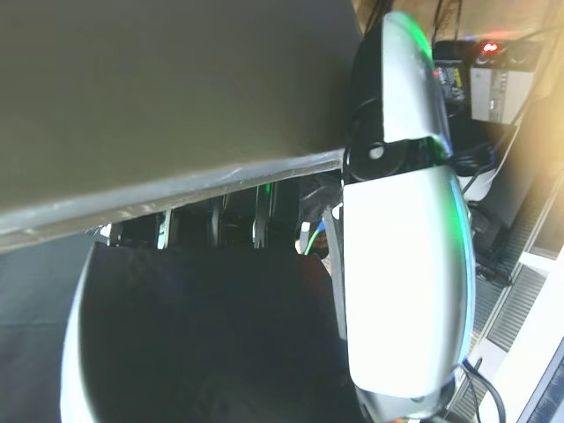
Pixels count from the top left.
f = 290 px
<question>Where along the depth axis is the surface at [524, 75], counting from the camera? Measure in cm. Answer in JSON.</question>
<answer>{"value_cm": 47.5}</answer>
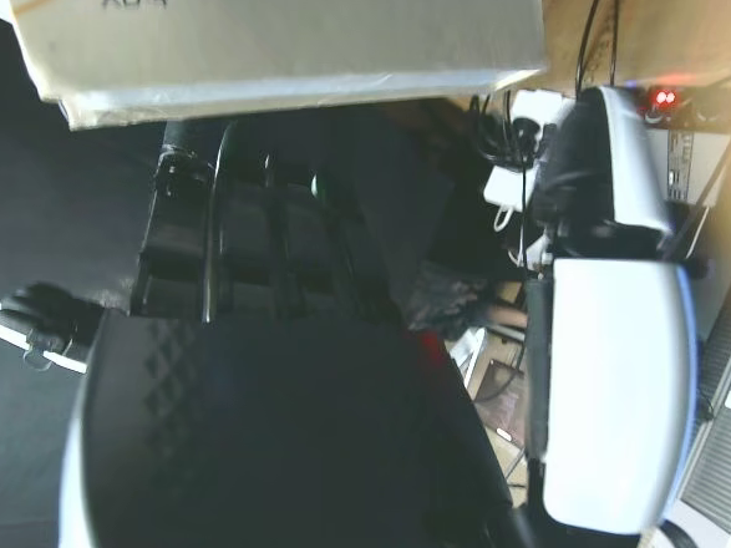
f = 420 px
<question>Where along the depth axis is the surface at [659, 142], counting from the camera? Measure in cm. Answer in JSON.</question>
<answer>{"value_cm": 47.4}</answer>
